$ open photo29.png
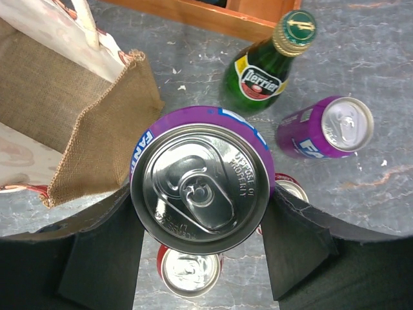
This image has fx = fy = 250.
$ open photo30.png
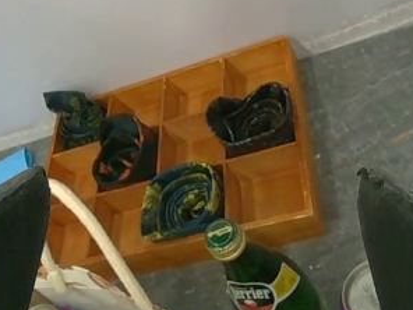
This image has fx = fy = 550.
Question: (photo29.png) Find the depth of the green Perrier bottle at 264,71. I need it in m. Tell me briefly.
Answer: That's 0.214 m.

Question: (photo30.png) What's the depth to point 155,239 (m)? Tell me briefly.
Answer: It's roughly 0.558 m from the lens.

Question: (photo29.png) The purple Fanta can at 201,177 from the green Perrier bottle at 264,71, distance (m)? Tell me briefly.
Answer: Best guess: 0.147 m.

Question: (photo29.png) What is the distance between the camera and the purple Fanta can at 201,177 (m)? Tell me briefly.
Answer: Estimated at 0.104 m.

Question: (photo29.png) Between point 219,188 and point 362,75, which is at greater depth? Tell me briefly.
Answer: Point 362,75 is deeper.

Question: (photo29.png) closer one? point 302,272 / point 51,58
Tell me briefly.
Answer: Going with point 302,272.

